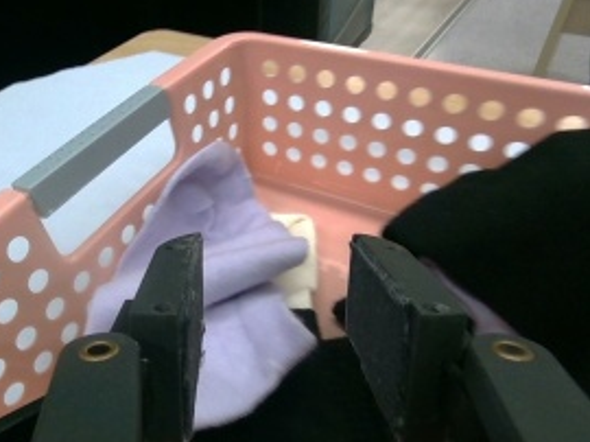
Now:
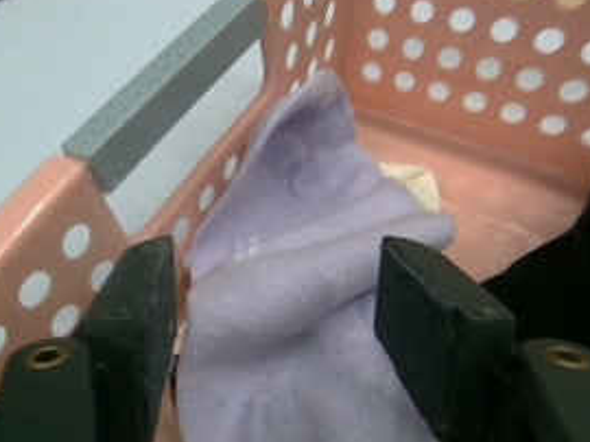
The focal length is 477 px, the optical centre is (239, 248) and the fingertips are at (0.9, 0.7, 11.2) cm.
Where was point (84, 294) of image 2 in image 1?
[23, 290]
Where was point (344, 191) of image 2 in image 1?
[240, 232]
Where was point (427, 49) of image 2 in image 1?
[305, 130]
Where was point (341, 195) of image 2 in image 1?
[238, 236]
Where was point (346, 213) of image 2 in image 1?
[233, 240]
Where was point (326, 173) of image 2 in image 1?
[230, 222]
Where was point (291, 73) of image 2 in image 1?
[197, 145]
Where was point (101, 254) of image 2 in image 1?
[38, 263]
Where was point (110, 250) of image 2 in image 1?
[46, 261]
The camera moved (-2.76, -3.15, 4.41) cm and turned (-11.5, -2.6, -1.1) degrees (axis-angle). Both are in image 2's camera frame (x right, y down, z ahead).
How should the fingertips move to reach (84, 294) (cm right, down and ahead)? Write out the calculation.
Match in image 1: (23, 290)
Lens distortion: small
Without the rotation = (23, 290) rotated by (11.5, 2.6, 1.1) degrees = (48, 190)
Shift in y = 190 - 294 = -104 px
Pixels from centre = 190 - 248 = -58 px
Depth = (focal length * move down - pixels from centre * move ahead) / shift = (477 * (-3.15) - (-58) * 4.41) / (-104) = (-1502.55 - (-255.78)) / (-104) = -1246.77 / (-104) = 12.0 cm
Right of the camera = (x - centre x) * depth / focal length = (84 - 239) * 12.0 / 477 = -3.9 cm
Down from the camera = (y - centre y) * depth / focal length = (294 - 248) * 12.0 / 477 = 1.2 cm
From the fingertips = (right, down, depth) - fingertips = (-3.9, 1.2, 12.0) - (0.9, 0.7, 11.2) = (-4.8, 0.5, 0.8) cm
If I closed now, would that point be between the fingertips? maybe
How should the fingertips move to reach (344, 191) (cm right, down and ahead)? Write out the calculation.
Match in image 1: (240, 232)
Lens distortion: small
Without the rotation = (240, 232) rotated by (11.5, 2.6, 1.1) degrees = (263, 134)
Shift in x = 263 - 344 = -81 px
Pixels from centre = 263 - 239 = 24 px
Depth = (focal length * move right - pixels from centre * move ahead) / shift = (477 * (-2.76) - 24 * 4.41) / (-81) = (-1316.52 - 105.84) / (-81) = -1422.36 / (-81) = 17.6 cm
Right of the camera = (x - centre x) * depth / focal length = (344 - 239) * 17.6 / 477 = 3.9 cm
Down from the camera = (y - centre y) * depth / focal length = (191 - 248) * 17.6 / 477 = -2.1 cm
From the fingertips = (right, down, depth) - fingertips = (3.9, -2.1, 17.6) - (0.9, 0.7, 11.2) = (3.0, -2.8, 6.4) cm
If I closed now, would that point be between the fingertips? no
